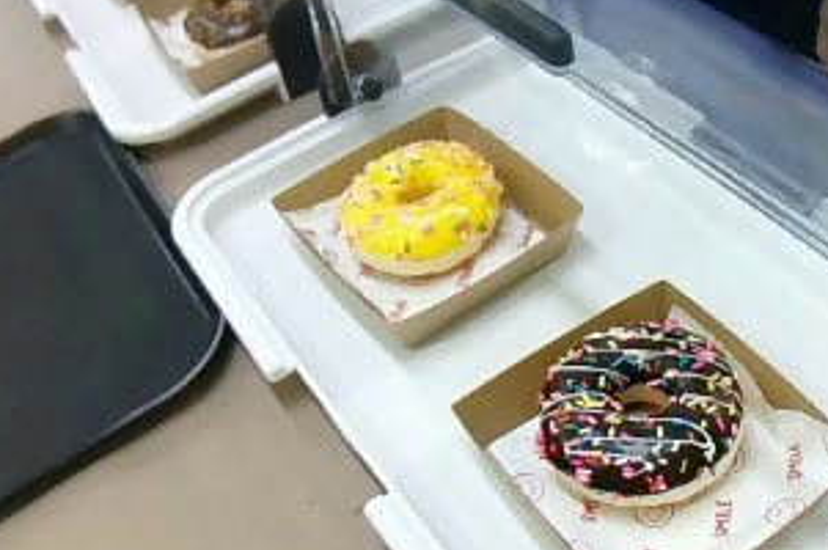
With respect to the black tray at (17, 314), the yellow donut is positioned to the right in the frame.
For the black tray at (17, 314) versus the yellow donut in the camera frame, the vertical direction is down.
